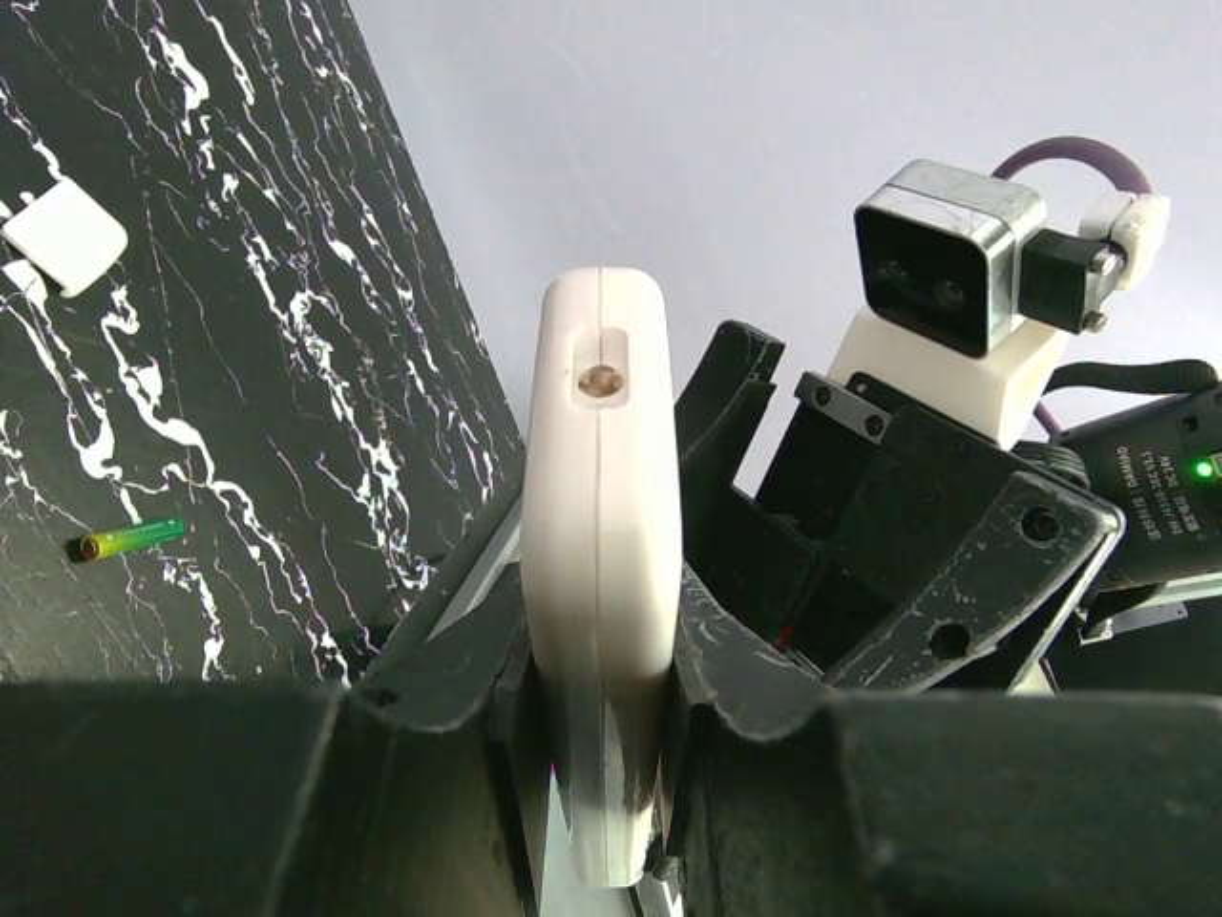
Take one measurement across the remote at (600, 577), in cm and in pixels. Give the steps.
Physical span: about 1.7 cm
Edges: (522, 577), (680, 577)
Apparent span = 680 - 522 = 158 px
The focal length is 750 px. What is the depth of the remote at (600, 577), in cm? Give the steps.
Depth = focal length * physical span / apparent span = 750 * 1.7 / 158 = 8.1 cm
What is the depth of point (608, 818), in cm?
10.7
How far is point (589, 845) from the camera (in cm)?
11.4
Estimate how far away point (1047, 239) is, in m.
0.180
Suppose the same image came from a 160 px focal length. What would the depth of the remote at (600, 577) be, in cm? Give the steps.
Depth = focal length * physical span / apparent span = 160 * 1.7 / 158 = 1.7 cm
